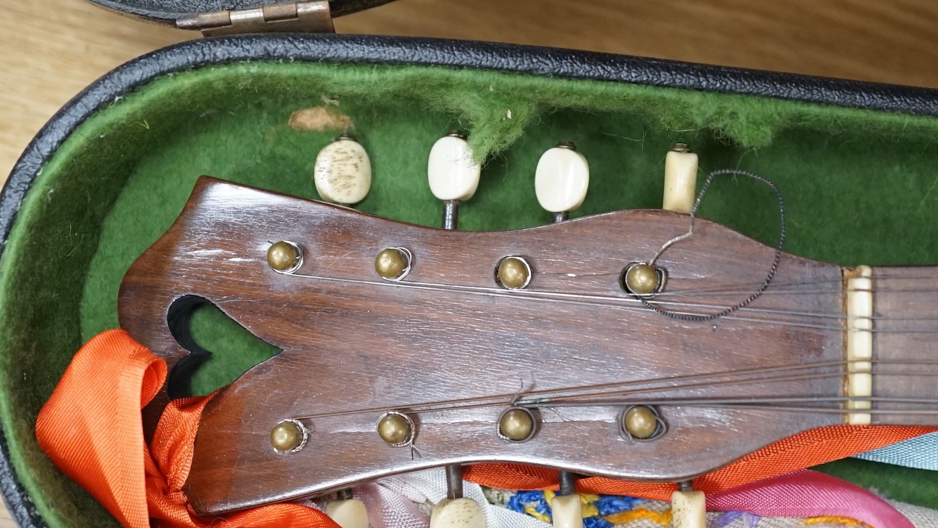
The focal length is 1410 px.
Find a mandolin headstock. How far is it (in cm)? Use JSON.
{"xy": [478, 344], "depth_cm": 25.6}
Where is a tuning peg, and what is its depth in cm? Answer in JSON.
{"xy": [456, 522], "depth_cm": 26.1}
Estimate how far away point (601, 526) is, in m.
0.28
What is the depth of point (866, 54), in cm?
32.3
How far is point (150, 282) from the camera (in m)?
0.27
